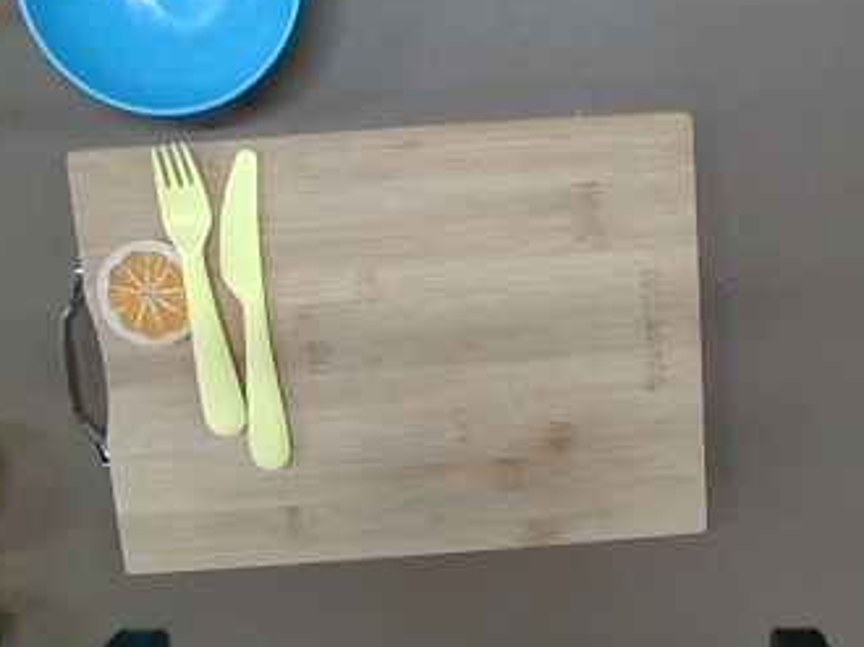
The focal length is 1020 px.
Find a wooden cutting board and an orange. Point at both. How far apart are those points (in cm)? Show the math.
Wooden cutting board: at (485, 284), depth ≈ 54.4 cm
Orange: at (142, 294), depth ≈ 53.6 cm
Gap across the image ≈ 18.1 cm
Depth gap = 54.4 − 53.6 = 0.8 cm
Distance = √(gap across the image² + depth gap²) = √(18.1² + 0.8²) = 18.1 cm
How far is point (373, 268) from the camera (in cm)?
54.0
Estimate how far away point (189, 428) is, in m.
0.55
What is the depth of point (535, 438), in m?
0.56
